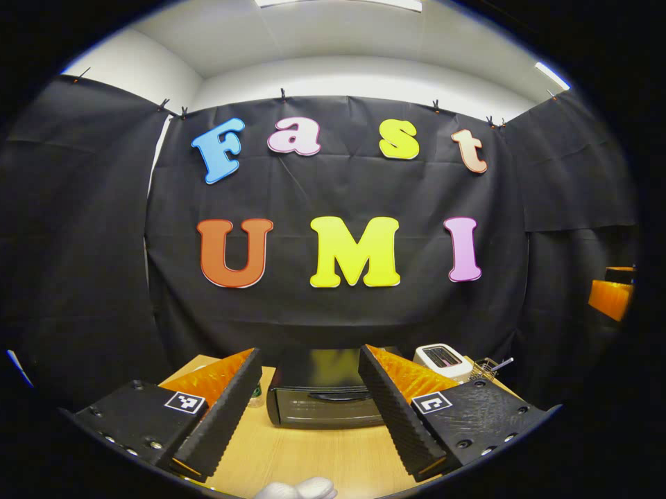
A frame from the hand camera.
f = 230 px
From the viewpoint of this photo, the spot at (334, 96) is 873 millimetres away.
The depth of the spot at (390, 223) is 860 millimetres.
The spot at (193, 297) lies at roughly 752 millimetres from the camera.
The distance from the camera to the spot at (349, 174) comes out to 855 millimetres.
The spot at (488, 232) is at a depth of 815 millimetres.
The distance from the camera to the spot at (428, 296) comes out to 812 millimetres.
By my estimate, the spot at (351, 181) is 853 millimetres from the camera.
